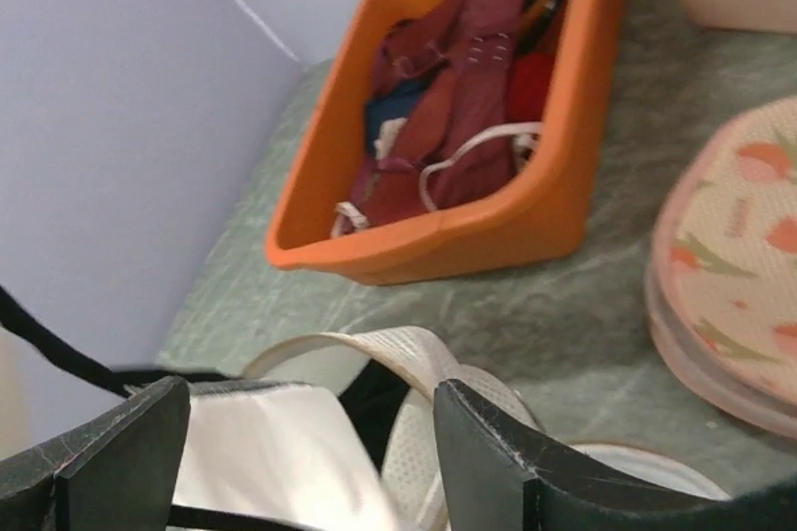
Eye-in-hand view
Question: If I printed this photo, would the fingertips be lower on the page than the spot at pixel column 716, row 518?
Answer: No

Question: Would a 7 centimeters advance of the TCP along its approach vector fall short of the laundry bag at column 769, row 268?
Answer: Yes

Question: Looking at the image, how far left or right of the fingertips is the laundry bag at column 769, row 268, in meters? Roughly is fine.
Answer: 0.23 right

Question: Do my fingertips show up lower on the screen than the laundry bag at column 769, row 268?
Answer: Yes

